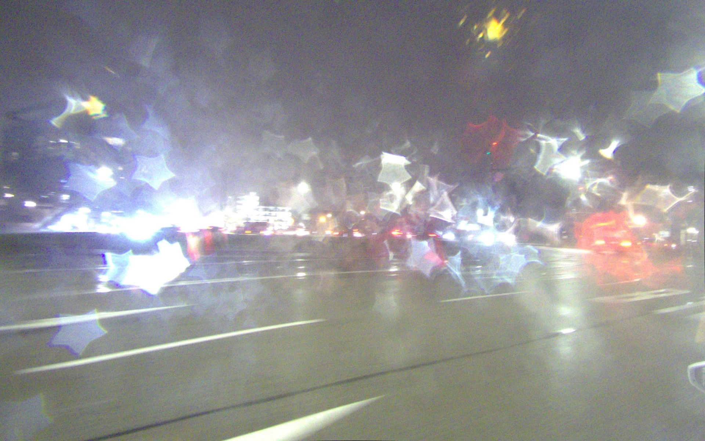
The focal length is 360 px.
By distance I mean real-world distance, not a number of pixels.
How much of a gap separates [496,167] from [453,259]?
7.28 metres

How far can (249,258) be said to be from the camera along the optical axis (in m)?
12.8

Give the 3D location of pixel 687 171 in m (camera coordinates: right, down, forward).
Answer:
(20.51, -3.06, 22.30)

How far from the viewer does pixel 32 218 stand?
237 ft

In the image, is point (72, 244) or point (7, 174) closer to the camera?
point (72, 244)

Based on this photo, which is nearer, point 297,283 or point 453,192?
point 297,283

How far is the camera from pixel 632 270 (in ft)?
45.2

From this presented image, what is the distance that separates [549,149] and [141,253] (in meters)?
25.0

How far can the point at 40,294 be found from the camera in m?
6.52

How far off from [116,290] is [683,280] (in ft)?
50.3

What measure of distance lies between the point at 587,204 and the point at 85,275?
27.0 meters

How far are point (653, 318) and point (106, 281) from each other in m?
10.8

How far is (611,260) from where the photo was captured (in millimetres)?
26905

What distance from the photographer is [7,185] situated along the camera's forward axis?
48.4 metres

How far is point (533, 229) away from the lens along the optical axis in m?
57.9

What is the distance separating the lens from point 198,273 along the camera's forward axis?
9294mm

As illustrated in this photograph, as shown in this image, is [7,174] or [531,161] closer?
[531,161]

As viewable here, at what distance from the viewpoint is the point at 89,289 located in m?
7.00

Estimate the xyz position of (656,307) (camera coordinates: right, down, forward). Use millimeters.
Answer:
(5926, 1592, 7102)

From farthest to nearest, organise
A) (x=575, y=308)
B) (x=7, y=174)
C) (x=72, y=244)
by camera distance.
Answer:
1. (x=7, y=174)
2. (x=72, y=244)
3. (x=575, y=308)

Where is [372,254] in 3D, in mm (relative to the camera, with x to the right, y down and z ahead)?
(793, 1344, 16302)

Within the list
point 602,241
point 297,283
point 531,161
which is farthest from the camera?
point 602,241

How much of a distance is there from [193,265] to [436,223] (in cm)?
2048
